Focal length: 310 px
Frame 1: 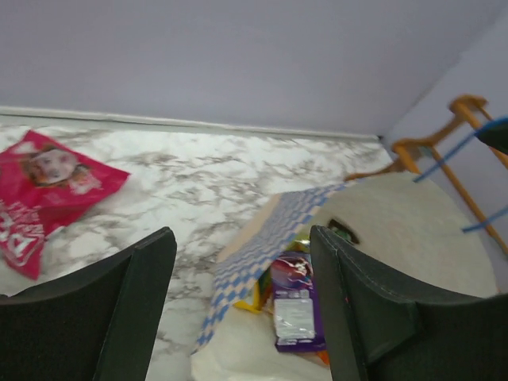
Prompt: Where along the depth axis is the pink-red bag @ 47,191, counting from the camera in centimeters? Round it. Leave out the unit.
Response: 46

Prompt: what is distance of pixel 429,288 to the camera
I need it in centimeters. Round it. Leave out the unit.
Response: 7

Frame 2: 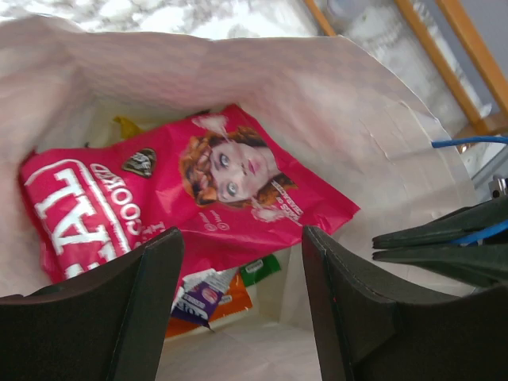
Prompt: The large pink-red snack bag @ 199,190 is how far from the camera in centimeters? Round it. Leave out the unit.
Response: 27

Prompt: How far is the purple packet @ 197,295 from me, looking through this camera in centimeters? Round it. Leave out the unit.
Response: 32

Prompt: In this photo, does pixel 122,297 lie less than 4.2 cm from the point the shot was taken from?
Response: no

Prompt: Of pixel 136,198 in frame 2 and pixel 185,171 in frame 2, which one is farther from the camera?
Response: pixel 185,171 in frame 2

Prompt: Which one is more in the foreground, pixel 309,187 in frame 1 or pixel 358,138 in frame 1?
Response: pixel 309,187 in frame 1

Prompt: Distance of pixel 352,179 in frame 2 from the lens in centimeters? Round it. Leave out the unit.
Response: 28

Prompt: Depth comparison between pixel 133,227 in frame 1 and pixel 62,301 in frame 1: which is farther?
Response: pixel 133,227 in frame 1

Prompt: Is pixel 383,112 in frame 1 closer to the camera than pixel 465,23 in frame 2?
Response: no

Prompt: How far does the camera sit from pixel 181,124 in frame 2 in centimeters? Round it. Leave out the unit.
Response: 28

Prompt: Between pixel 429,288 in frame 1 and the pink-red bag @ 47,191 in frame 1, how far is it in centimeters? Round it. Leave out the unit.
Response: 52

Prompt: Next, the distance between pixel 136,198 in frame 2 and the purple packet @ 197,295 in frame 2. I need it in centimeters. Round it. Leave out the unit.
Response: 14

